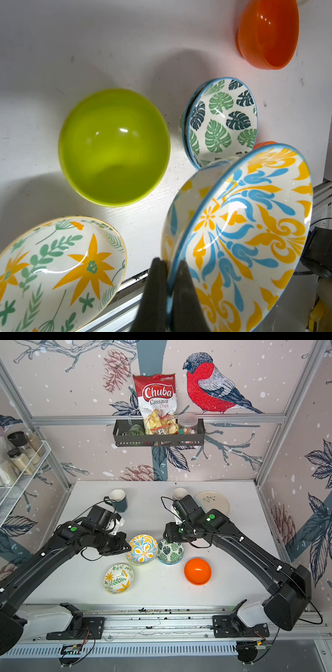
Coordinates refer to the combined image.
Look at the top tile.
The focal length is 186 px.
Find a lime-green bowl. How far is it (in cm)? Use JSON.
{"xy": [114, 147], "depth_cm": 22.6}
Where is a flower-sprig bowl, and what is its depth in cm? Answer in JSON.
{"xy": [53, 276], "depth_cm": 21.6}
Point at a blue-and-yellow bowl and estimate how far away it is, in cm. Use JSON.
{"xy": [248, 230], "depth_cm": 15.8}
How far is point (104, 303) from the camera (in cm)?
20.8
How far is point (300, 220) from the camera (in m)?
0.141
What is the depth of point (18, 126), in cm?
18.5
